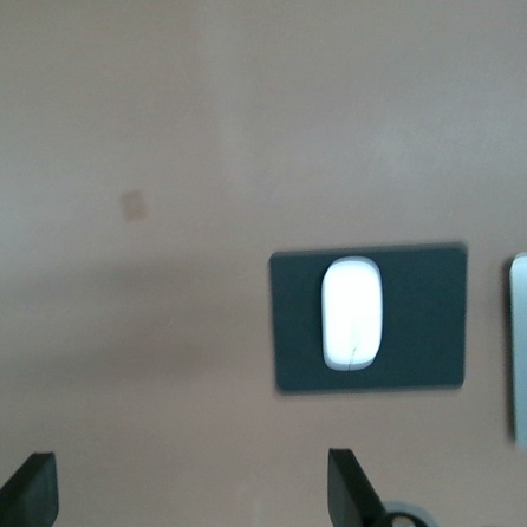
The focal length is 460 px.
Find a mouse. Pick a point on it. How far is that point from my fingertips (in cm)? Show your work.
Where the fingertips would meet: pixel (194, 458), depth ≈ 16.4 cm
Mouse: pixel (352, 282), depth ≈ 48.8 cm
Ahead = object depth − fingertip depth = 48.8 − 16.4 = 32.4 cm
Right of the fingertips ≈ 14.8 cm
Down from the fingertips ≈ -6.5 cm
Straight-line distance = √(ahead² + right² + down²) = √(32.4² + 14.8² + (-6.5)²) = 36.2 cm
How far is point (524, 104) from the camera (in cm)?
44.2
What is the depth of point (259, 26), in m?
0.445
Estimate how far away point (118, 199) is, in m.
0.487
